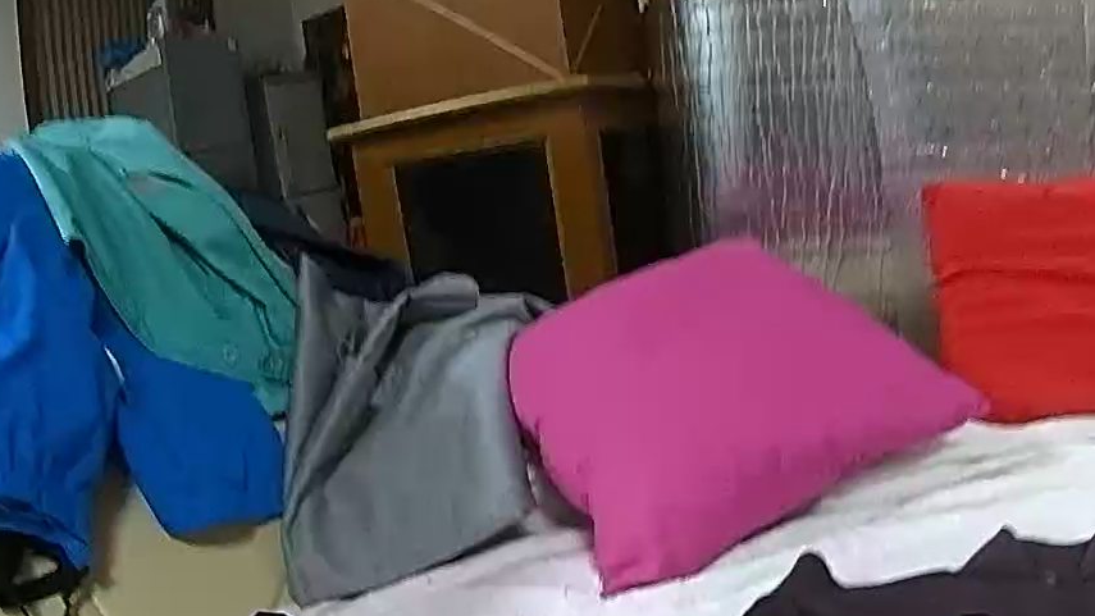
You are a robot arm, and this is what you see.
If this photo were rotated 180 degrees, which side would the red pillow at (1062, 287) be on, right or left?
(a) right
(b) left
(b)
If the red pillow at (1062, 287) gets towed away from the middle of the image, which side goes first, left or right?
(a) left
(b) right
(b)
